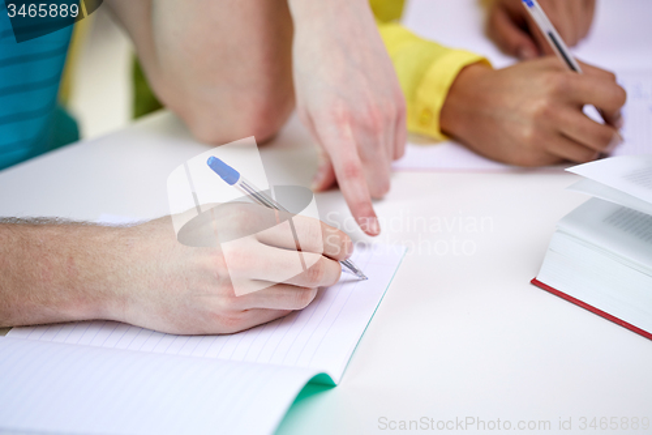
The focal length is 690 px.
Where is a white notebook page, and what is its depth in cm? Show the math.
Pixel: (270, 340)
Endpoints: (8, 336), (380, 301)
Size in the image = sqrt((380 - 8)^2 + (336 - 301)^2) = 374 px
Physical size ≈ 19.6 cm
Distance = focal length * physical size / size in the image = 690 * 19.6 / 374 = 36.2 cm
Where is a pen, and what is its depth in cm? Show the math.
Pixel: (264, 200)
Endpoints: (209, 158), (367, 278)
Size in the image = sqrt((367 - 209)^2 + (278 - 158)^2) = 198 px
Physical size ≈ 10.3 cm
Distance = focal length * physical size / size in the image = 690 * 10.3 / 198 = 35.9 cm
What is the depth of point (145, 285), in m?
0.364
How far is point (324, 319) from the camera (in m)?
0.370
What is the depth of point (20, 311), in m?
0.368
